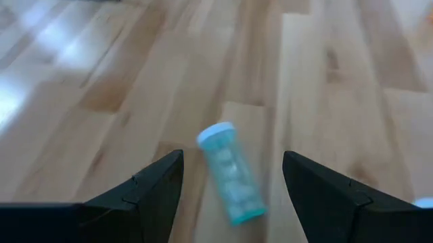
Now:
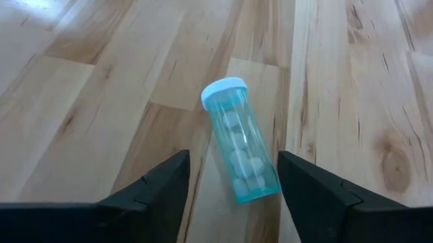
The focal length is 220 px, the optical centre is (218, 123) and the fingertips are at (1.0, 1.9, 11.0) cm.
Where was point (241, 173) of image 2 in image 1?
[234, 199]
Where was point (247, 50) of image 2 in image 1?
[239, 93]
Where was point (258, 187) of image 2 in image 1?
[249, 210]
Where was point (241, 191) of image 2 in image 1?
[235, 213]
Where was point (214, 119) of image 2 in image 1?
[210, 157]
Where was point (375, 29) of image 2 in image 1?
[351, 68]
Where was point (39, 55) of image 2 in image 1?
[73, 108]
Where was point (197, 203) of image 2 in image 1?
[198, 229]
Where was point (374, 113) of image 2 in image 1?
[349, 144]
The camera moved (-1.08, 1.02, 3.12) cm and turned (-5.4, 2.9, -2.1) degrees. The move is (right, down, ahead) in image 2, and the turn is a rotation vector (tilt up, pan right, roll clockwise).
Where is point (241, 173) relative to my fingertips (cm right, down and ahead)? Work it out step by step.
Match in image 1: (234, 199)
Lens distortion: small
With the camera's turn undone = (234, 199) rotated by (5.4, -2.9, 2.1) degrees = (220, 177)
Disparity in x = 220 - 241 = -21 px
Pixels from centre = 220 - 218 = 2 px
Depth = (focal length * move right - pixels from centre * move ahead) / disparity = (220 * (-1.08) - 2 * 3.12) / (-21) = (-237.6 - 6.24) / (-21) = -243.84 / (-21) = 11.6 cm
Right of the camera = (x - centre x) * depth / focal length = (241 - 218) * 11.6 / 220 = 1.2 cm
Down from the camera = (y - centre y) * depth / focal length = (173 - 123) * 11.6 / 220 = 2.6 cm
Offset = (right, down, depth) - fingertips = (1.2, 2.6, 11.6) - (1.0, 1.9, 11.0) = (0.2, 0.7, 0.6) cm
Would the fingertips close on that exact spot? yes
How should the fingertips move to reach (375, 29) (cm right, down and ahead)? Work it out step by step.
Match in image 1: (351, 68)
Lens distortion: small
With the camera's turn undone = (351, 68) rotated by (5.4, -2.9, 2.1) degrees = (342, 52)
Disparity in x = 342 - 375 = -33 px
Pixels from centre = 342 - 218 = 124 px
Depth = (focal length * move right - pixels from centre * move ahead) / disparity = (220 * (-1.08) - 124 * 3.12) / (-33) = (-237.6 - 386.88) / (-33) = -624.48 / (-33) = 18.9 cm
Right of the camera: about 13.7 cm
Down from the camera: about -8.2 cm
Offset = (right, down, depth) - fingertips = (13.7, -8.2, 18.9) - (1.0, 1.9, 11.0) = (12.7, -10.1, 7.9) cm
Would the fingertips close on that exact spot? no
